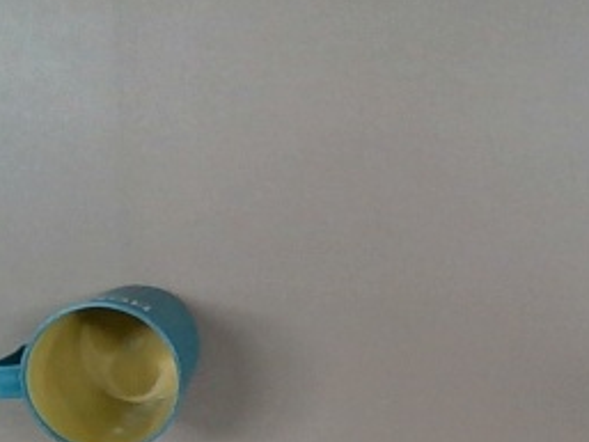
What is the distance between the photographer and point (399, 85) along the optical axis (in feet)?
1.746

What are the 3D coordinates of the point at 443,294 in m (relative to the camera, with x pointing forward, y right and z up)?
(0.537, 0.091, -0.045)

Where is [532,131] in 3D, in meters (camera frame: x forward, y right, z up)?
(0.529, 0.141, 0.052)

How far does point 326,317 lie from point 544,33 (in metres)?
0.211

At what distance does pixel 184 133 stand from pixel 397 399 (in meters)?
0.208

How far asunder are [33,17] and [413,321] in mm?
290

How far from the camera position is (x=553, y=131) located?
52.8 cm

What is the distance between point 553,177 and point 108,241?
27.1 cm

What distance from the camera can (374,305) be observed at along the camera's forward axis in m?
0.540

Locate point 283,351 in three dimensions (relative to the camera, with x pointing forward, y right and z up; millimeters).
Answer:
(546, -7, -81)

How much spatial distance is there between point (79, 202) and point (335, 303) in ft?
0.549

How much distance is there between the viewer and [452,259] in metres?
0.536

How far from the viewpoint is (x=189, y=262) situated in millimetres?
546

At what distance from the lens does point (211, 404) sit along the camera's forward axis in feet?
1.806

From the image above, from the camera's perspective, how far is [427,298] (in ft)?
1.765

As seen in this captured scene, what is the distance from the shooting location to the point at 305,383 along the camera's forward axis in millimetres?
546

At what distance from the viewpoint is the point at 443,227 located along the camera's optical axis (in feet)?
1.755

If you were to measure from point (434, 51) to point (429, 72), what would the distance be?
0.47 inches
